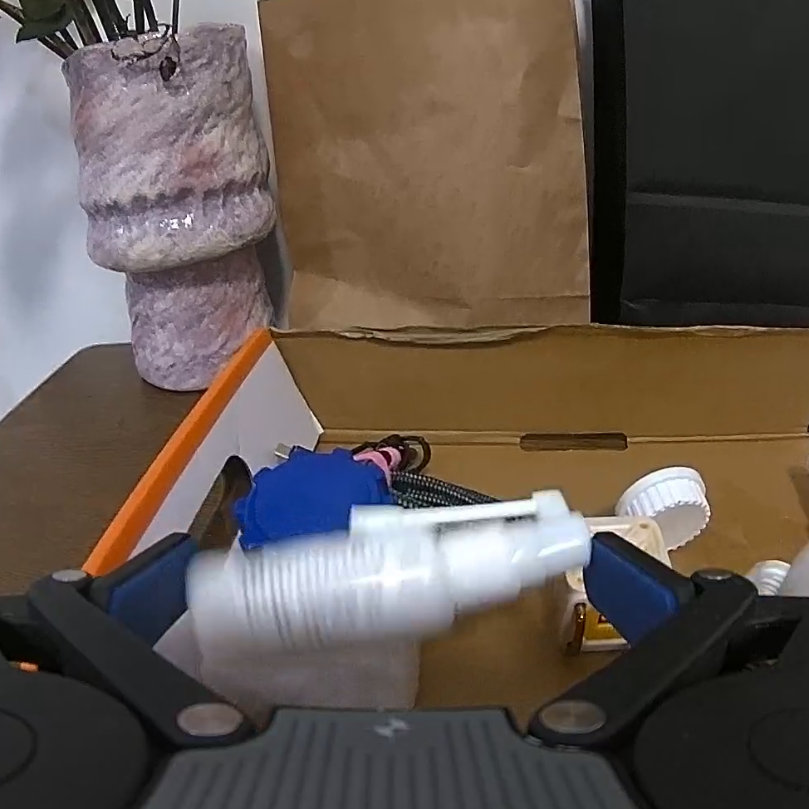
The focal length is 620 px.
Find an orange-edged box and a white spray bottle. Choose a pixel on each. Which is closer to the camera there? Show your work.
Orange-edged box: at (165, 463), depth ≈ 21.2 cm
White spray bottle: at (398, 563), depth ≈ 12.8 cm
Comparison: 12.8 < 21.2
Closer to the camera: white spray bottle
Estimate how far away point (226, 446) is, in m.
0.25
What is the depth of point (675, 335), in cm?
29.2
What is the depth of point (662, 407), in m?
0.31
